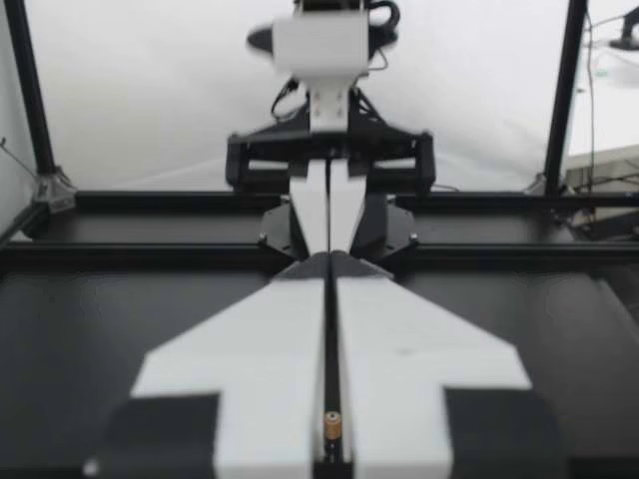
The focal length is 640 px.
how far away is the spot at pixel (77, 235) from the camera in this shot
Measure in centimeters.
Maybe 86.1 centimeters.
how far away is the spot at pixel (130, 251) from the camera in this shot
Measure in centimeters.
Maybe 79.3 centimeters.
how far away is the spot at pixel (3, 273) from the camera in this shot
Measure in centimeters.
Maybe 76.9 centimeters.
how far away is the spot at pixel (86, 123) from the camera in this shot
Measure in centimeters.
Maybe 93.9 centimeters.
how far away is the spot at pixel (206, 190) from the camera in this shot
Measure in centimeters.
Maybe 94.5 centimeters.
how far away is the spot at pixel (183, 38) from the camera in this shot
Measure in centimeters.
Maybe 88.9 centimeters.
